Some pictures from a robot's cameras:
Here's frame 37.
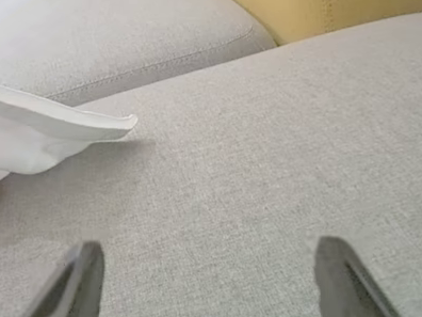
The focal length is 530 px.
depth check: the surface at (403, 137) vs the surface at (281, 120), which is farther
the surface at (281, 120)

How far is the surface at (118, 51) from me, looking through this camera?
723 mm

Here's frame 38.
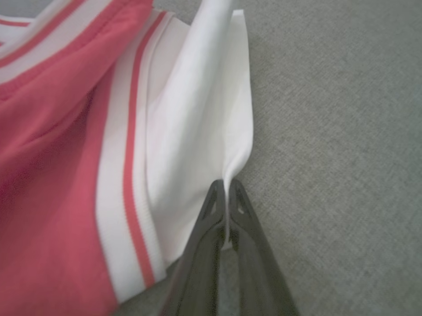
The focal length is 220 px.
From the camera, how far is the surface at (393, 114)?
131 mm

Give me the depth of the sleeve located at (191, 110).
101 mm

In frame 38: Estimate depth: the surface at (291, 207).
105 mm

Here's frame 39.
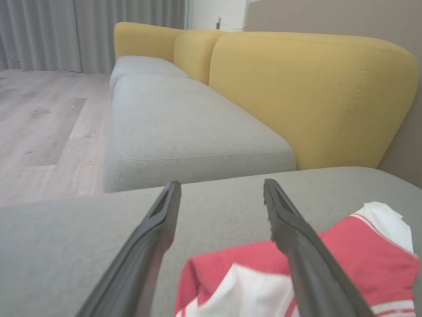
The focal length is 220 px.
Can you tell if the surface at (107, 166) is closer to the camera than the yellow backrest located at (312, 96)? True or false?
true

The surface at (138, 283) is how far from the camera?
60 mm

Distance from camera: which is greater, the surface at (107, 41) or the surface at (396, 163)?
the surface at (107, 41)

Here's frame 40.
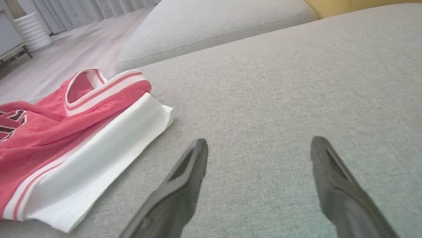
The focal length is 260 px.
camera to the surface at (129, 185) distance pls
221 mm

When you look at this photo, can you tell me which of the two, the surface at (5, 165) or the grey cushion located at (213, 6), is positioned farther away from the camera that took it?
the grey cushion located at (213, 6)

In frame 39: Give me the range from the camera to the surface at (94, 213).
293 mm

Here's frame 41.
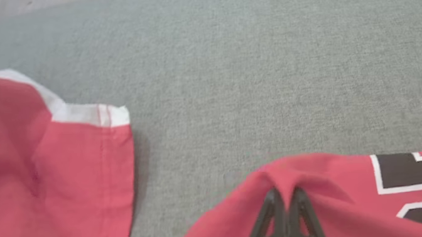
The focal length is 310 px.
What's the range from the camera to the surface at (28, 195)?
189 mm

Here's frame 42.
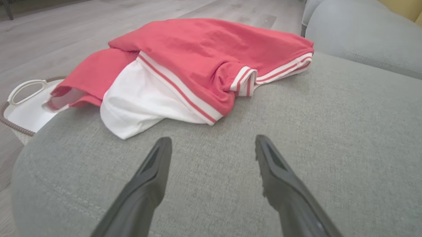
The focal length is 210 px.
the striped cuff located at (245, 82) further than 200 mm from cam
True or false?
true

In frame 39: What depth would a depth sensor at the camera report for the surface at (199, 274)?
170 mm

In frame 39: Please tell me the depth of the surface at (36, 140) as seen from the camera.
1237 mm

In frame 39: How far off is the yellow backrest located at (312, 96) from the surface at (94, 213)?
674 mm

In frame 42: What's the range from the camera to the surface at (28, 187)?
189 mm

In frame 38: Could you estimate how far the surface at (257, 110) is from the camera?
126 mm

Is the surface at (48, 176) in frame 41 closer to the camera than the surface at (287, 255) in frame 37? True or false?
true

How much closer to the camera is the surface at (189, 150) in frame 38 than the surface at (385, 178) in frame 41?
28 mm

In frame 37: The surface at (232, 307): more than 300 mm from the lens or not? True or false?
false

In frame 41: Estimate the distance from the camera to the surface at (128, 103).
239 mm

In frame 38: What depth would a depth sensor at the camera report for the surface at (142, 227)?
84 mm

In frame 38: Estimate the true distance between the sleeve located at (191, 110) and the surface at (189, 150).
19 mm

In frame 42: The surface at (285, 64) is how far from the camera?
305 mm

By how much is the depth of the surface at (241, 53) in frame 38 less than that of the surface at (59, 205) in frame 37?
187 mm

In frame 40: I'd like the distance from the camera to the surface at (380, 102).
203 mm

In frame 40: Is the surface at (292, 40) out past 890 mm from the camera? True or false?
false

